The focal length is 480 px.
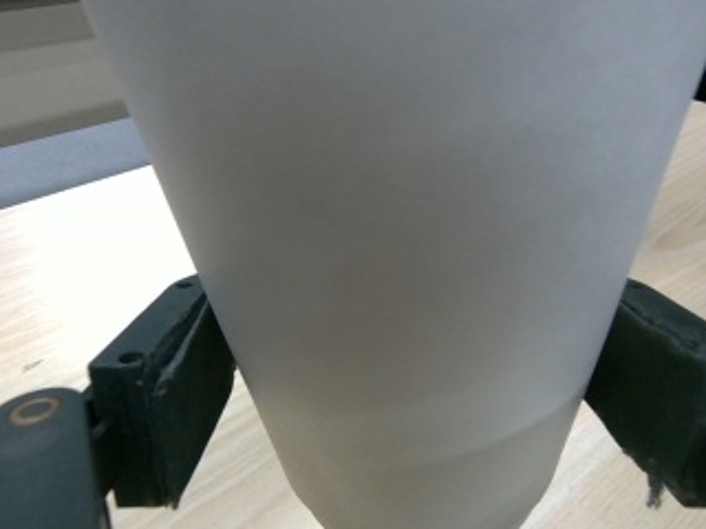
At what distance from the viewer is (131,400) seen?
6.5 centimetres

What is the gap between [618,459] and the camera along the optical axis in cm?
18.8

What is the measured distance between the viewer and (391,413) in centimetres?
6.4

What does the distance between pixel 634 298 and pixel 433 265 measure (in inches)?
2.00

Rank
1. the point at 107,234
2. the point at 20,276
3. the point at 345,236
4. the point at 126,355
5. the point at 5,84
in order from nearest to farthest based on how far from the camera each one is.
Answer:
the point at 345,236
the point at 126,355
the point at 20,276
the point at 107,234
the point at 5,84

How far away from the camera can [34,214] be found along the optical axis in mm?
369

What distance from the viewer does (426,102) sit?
3.9 cm

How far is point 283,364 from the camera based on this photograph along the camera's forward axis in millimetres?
66

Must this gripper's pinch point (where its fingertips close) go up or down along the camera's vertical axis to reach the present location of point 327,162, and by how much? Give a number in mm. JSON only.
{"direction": "up", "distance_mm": 17}

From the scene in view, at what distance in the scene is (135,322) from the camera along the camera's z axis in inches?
3.05

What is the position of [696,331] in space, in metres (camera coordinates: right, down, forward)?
(0.051, 0.010, 0.070)

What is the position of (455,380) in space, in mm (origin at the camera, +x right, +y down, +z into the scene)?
(13, 15, 60)

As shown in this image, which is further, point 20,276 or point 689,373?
point 20,276

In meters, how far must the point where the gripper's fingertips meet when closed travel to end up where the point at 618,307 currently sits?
0.05

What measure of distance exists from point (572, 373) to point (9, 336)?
0.954 feet

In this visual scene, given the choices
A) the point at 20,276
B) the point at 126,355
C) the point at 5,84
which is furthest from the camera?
the point at 5,84

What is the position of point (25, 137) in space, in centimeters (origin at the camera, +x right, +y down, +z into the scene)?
(-89.7, -34.8, 132.3)

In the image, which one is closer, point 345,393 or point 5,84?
point 345,393

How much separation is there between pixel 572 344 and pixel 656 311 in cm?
2.3

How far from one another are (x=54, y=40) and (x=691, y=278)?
1511 millimetres

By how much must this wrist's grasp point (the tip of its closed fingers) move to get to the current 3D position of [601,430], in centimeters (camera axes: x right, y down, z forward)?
(9.2, 6.3, 8.5)

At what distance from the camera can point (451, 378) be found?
0.06 m

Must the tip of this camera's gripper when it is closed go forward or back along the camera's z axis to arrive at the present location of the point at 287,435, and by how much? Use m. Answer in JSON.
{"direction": "back", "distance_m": 0.034}

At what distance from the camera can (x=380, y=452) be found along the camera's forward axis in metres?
0.07

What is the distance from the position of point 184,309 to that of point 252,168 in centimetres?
4.3

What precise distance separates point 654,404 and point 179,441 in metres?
0.07

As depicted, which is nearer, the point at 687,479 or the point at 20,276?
the point at 687,479
